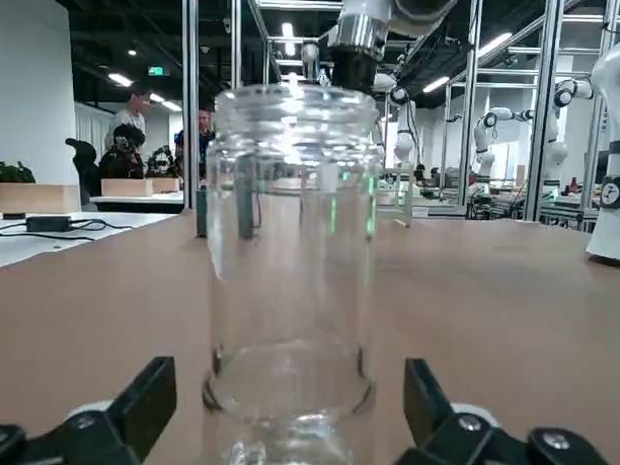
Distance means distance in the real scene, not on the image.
[request] How long would a straight line from the spot at [141, 194] to the spot at [39, 309] be? Tell me briefly.
[reply] ~1922 millimetres
[request] What depth does the camera see the spot at [71, 372] at? Tell me briefly.
[reply] 266 millimetres, roughly.
[request] Tell me if the spot at [179, 223] is farther away than the spot at [141, 194]. (yes/no)
[reply] no
[request] Does the spot at [579, 372] fall at a range of less than 200 millimetres from the camera? (yes/no)
[reply] no
[request] From the camera's point of view, how much farther is the spot at [30, 347] than the spot at [359, 163]? Tell me briefly.
[reply] It's 190 millimetres farther away.
[request] Depth of the spot at [39, 309] from the viewer? Tell me briefly.
[reply] Looks like 384 millimetres.
